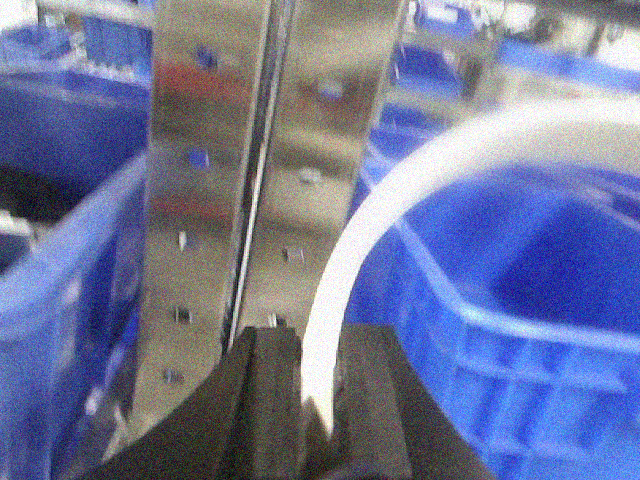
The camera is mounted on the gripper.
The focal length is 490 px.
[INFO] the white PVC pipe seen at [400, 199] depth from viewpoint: 4 inches
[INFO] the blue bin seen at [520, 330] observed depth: 10 inches
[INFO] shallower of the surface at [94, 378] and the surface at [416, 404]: the surface at [416, 404]
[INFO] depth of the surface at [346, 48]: 9 inches
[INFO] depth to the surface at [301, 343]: 4 inches
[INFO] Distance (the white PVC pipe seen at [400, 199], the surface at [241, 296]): 8 inches
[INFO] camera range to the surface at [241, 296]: 11 inches
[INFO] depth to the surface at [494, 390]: 11 inches
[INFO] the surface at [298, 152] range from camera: 10 inches
